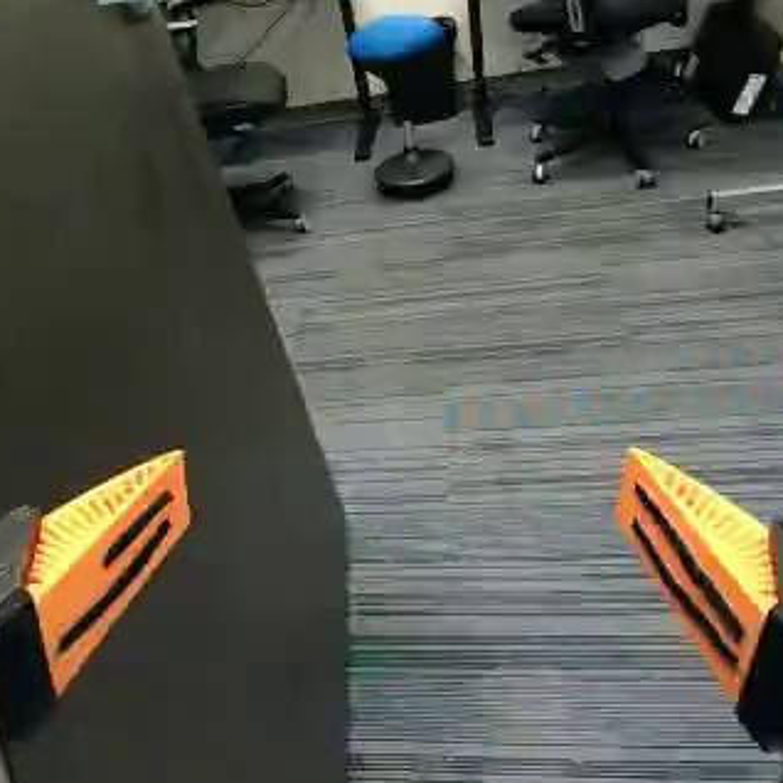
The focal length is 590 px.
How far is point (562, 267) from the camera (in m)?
1.749
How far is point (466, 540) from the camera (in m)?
1.133
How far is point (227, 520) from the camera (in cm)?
53.8
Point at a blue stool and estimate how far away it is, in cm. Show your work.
Location: (409, 50)
Edge pixels: (403, 16), (403, 195)
Span in pixels = 195 - 16 = 179 px
Physical span ≈ 59.4 cm
Distance from the camera = focal length * physical span / span in pixels = 590 * 59.4 / 179 = 195.8 cm
